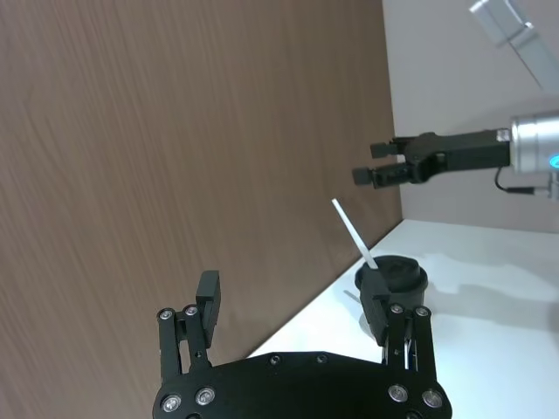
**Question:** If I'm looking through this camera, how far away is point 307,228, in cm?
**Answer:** ~57.6 cm

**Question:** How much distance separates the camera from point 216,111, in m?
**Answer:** ~0.422 m

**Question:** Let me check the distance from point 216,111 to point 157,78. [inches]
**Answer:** ~3.2 in

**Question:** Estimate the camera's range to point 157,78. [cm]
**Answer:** ~36.3 cm

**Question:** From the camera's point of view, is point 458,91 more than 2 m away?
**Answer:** no

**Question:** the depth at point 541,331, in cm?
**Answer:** ~43.8 cm

